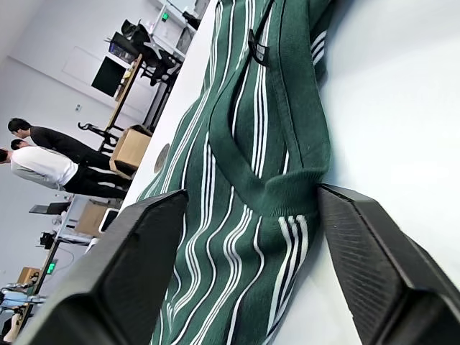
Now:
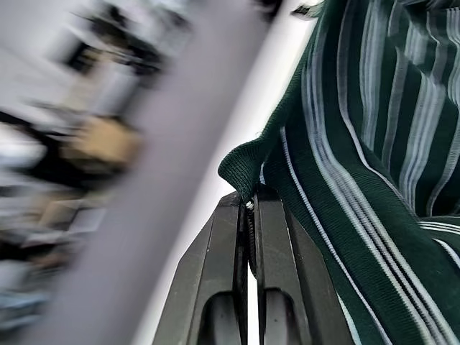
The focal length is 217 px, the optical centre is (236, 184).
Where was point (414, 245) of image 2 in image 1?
on the gripper
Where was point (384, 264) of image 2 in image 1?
moved
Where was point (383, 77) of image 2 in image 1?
moved
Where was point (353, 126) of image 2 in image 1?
moved
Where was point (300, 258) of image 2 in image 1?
on the gripper
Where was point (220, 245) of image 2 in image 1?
on the gripper
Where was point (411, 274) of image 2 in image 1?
moved
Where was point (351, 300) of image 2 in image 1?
moved
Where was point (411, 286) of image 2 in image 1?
moved
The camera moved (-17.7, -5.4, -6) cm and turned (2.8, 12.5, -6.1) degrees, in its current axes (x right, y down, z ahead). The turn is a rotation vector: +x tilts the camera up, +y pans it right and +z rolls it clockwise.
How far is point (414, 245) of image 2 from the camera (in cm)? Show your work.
In image 1: it moves with the camera, so can't triangulate
Depth by eye: about 8.0 cm
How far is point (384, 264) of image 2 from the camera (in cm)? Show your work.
In image 1: it moved, so can't triangulate
Depth by eye: about 8.2 cm
